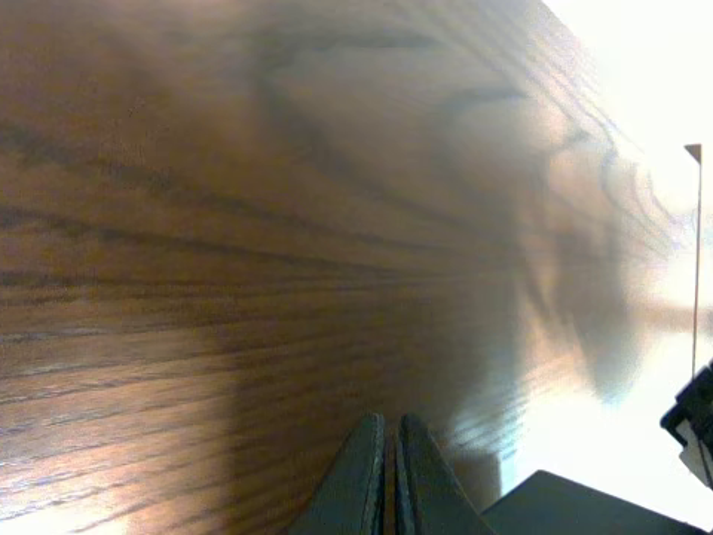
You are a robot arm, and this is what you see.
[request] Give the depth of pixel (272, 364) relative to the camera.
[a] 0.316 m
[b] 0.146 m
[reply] [b]
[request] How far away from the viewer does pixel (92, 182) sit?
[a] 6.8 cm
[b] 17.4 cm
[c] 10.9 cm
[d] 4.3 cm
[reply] [c]
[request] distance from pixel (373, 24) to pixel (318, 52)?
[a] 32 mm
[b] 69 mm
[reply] [a]
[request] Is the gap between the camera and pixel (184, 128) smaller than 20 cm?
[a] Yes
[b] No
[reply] [a]
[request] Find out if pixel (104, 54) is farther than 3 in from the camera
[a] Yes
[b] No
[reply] [a]
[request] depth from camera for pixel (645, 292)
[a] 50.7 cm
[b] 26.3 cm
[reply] [a]
